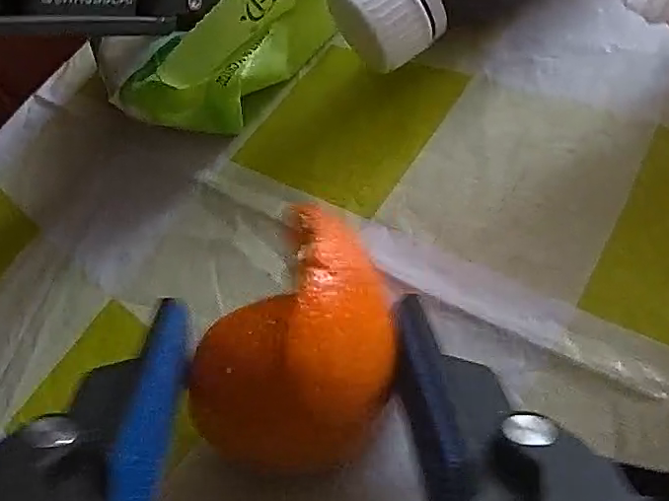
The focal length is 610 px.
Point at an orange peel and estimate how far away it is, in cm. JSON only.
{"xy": [295, 370], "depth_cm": 9.8}
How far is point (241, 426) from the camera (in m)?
0.102
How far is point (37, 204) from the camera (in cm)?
24.4
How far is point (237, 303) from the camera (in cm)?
16.8
